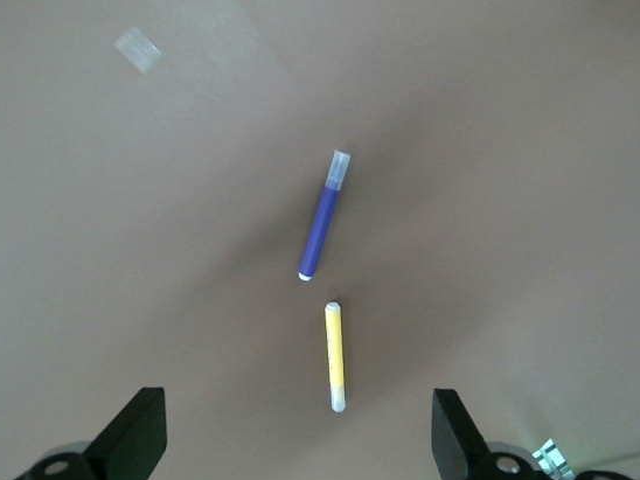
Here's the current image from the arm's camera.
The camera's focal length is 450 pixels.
the yellow pen located at (x=333, y=327) forward separation from the jaw tips along the tool axis ... 0.308 m
sensor-to-purple pen located at (x=326, y=208) distance ... 0.438 m
the yellow pen located at (x=333, y=327) lateral side relative to the gripper ... Right
TCP centering move for the purple pen located at (x=326, y=208) ... Right 0.008 m, up 0.057 m
